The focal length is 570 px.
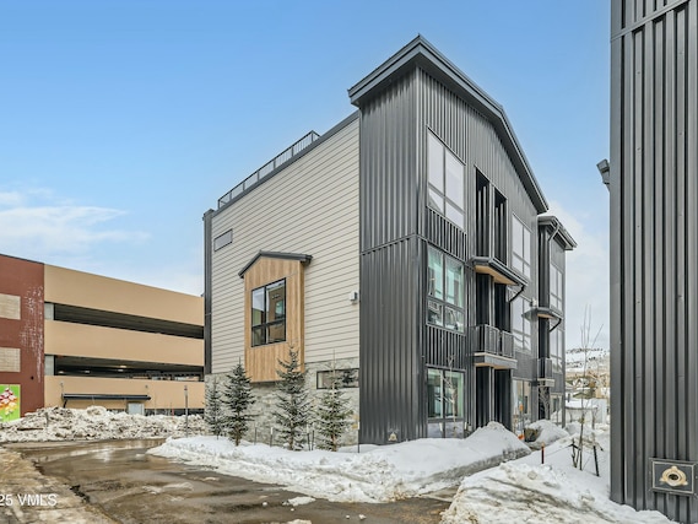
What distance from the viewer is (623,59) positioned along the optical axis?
7.41m

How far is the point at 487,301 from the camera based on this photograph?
1906 centimetres

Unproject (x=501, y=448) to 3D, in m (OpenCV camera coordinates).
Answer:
(3.86, 4.74, 14.39)

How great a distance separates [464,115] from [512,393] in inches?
411

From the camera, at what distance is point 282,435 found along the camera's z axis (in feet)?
55.9

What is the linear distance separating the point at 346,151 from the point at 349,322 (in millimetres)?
4991

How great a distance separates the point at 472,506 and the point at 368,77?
38.6 ft

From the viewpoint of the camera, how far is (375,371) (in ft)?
48.4

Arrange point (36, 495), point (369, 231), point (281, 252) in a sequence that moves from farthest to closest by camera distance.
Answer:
point (281, 252) > point (369, 231) > point (36, 495)

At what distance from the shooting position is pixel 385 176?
15.3 meters

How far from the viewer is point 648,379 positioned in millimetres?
6698

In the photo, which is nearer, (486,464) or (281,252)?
(486,464)

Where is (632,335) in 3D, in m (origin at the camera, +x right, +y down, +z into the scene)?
(3.47, 0.90, 6.90)

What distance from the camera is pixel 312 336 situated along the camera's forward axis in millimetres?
17277

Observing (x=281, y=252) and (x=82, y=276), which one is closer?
(x=281, y=252)

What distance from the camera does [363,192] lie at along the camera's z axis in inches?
625

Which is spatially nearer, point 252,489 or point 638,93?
point 638,93

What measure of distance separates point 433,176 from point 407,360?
5043mm

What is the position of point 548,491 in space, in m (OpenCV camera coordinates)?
(2.44, 2.80, 6.90)

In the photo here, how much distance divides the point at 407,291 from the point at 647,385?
7.92 metres

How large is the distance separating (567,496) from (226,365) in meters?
17.3

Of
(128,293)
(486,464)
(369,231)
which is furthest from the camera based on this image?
(128,293)

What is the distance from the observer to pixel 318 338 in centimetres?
1702
